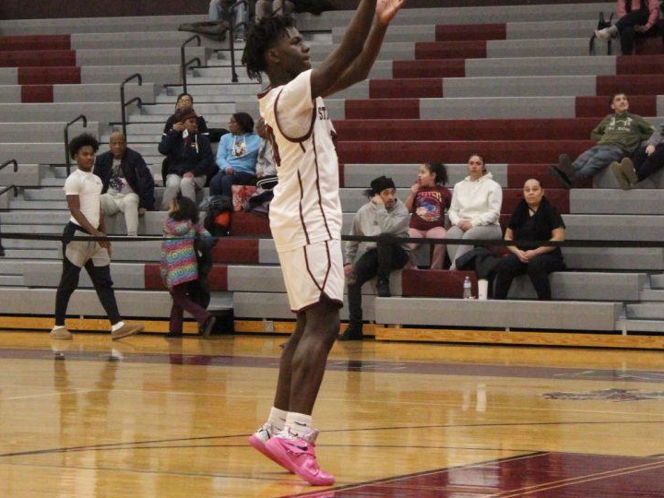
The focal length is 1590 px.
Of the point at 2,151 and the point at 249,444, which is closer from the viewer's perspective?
the point at 249,444

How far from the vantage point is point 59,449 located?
7353 mm

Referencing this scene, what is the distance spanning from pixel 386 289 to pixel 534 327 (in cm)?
157

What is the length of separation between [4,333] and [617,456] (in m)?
10.0

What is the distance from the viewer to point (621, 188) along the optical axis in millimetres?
16103

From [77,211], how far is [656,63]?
717cm

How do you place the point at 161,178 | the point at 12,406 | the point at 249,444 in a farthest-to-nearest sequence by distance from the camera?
the point at 161,178, the point at 12,406, the point at 249,444

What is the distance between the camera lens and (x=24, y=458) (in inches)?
277

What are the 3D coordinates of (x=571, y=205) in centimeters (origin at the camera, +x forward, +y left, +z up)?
(1612, -244, 45)

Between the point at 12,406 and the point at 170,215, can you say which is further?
the point at 170,215

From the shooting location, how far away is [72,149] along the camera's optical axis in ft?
50.8

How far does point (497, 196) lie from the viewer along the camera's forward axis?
15415mm

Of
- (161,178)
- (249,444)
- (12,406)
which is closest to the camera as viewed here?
(249,444)

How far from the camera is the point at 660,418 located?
873 centimetres

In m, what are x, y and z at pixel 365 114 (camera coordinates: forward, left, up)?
(19.00, -0.40, 1.61)

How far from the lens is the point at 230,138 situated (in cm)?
1738

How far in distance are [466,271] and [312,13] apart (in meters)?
7.83

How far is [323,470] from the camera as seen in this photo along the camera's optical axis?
6670 mm

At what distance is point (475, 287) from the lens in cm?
1518

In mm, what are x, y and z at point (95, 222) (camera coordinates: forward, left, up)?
(15473, 2296, 256)

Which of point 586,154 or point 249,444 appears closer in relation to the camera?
point 249,444

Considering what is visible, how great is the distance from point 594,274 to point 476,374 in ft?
11.7

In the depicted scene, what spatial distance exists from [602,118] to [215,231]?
14.7ft
